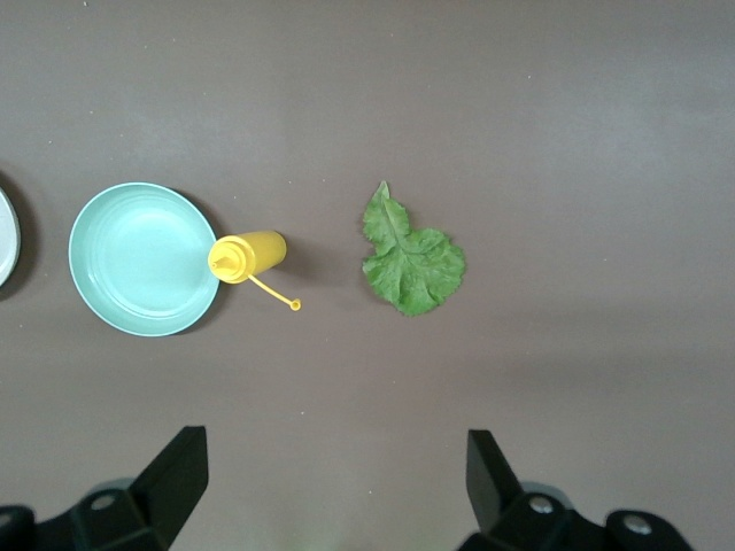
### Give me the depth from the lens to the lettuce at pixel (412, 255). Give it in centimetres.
56.2

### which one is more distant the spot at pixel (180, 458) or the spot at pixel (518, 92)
spot at pixel (518, 92)

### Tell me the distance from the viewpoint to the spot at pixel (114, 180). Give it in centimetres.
57.2

